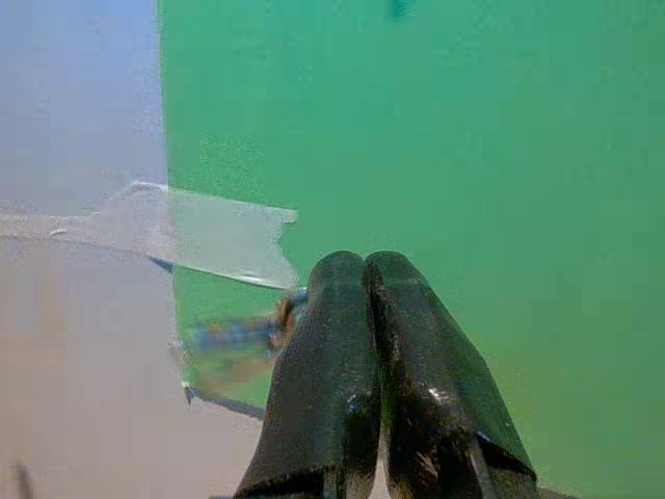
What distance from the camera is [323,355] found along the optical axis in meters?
0.062

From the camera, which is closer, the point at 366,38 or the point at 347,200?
the point at 366,38

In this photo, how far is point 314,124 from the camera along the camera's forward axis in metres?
0.187

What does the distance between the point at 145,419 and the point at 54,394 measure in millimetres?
71

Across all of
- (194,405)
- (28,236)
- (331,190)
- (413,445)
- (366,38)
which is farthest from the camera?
(194,405)

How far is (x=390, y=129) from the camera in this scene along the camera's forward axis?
184mm

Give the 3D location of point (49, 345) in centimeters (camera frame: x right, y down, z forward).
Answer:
(-19.4, 6.7, 28.3)

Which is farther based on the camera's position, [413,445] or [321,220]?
[321,220]

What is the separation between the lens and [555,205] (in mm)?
192

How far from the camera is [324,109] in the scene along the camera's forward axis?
0.183 meters

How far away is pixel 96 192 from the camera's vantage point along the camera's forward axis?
219 mm

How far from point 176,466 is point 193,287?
0.188 meters

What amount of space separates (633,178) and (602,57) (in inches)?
2.16

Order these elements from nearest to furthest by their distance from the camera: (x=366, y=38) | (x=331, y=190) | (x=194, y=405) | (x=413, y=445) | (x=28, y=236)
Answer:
(x=413, y=445) < (x=366, y=38) < (x=331, y=190) < (x=28, y=236) < (x=194, y=405)

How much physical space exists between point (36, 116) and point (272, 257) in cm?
13.4

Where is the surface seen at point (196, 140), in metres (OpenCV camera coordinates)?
(-0.065, -0.050, 0.197)

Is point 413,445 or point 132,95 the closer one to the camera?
point 413,445

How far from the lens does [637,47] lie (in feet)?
0.527

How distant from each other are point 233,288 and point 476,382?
0.625 ft

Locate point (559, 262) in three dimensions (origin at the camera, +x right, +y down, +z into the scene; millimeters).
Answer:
(111, 7, 205)

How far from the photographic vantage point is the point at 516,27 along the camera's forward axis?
0.531 ft

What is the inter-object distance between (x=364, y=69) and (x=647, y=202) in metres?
0.140

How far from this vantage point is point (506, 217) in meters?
0.197
